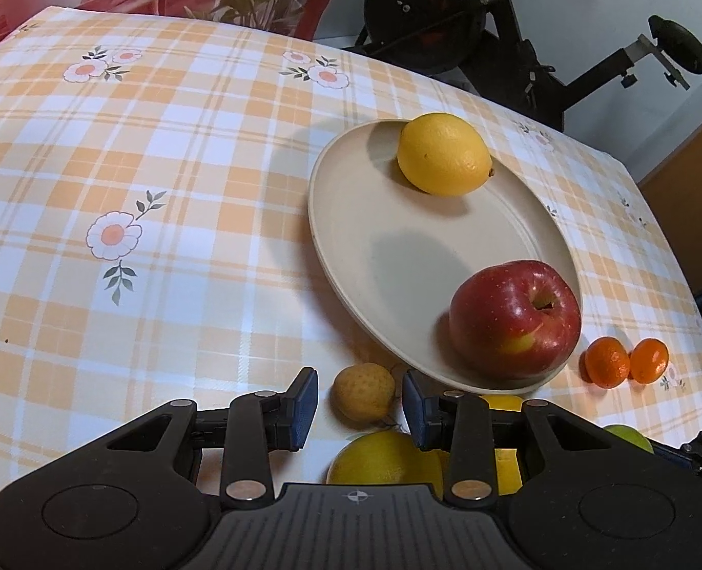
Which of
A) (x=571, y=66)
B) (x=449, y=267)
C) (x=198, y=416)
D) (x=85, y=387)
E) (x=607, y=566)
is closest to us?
(x=607, y=566)

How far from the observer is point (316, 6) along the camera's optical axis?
762 millimetres

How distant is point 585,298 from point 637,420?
116mm

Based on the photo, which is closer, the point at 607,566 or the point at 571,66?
the point at 607,566

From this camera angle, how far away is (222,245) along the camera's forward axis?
19.1 centimetres

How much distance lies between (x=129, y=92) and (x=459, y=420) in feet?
0.95

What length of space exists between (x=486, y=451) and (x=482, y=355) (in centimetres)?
10.3

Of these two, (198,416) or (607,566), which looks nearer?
(607,566)

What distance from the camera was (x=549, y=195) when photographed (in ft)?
1.10

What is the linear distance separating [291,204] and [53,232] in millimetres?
140

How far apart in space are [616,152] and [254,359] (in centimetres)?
147.4

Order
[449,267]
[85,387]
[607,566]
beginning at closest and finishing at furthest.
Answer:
[607,566] → [85,387] → [449,267]

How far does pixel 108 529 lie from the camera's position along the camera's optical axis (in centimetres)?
4.3

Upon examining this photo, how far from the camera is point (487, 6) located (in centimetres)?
91.5

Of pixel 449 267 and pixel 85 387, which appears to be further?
pixel 449 267

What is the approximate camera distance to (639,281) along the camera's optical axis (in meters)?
0.33

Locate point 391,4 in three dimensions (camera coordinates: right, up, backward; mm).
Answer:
(138, 993, -1088)

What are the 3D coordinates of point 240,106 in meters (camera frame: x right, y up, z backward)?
(-0.080, 0.129, -0.248)

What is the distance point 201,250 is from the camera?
18.5 centimetres

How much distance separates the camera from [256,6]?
610mm

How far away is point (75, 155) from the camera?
182mm

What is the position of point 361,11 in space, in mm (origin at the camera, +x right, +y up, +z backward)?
(38, 1110, -1265)

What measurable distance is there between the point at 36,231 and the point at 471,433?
0.22 m
